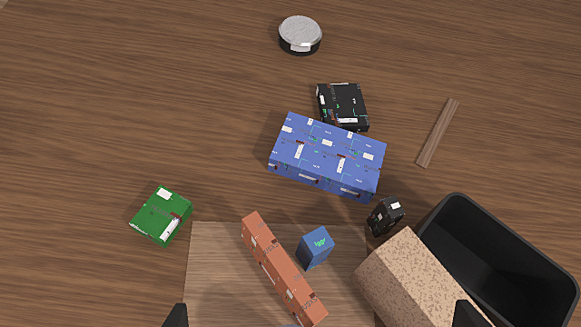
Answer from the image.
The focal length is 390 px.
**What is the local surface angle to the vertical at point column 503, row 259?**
0°

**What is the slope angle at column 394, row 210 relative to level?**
1°

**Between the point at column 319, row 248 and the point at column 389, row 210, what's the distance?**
11 cm

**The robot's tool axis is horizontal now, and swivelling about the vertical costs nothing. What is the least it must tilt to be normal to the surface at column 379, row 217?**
0°

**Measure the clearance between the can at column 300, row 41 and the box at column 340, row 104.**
8 cm

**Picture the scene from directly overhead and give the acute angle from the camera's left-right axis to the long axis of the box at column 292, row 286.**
54°

